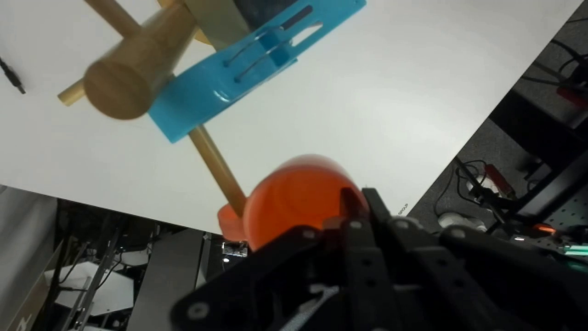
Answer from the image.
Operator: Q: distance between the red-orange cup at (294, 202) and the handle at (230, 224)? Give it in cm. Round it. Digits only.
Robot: 3
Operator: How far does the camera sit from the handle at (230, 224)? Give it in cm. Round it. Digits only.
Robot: 17
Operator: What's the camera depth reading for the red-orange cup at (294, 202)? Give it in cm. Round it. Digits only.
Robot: 17
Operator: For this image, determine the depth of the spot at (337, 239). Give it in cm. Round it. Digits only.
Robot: 13
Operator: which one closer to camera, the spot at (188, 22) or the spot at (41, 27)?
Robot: spot at (188, 22)
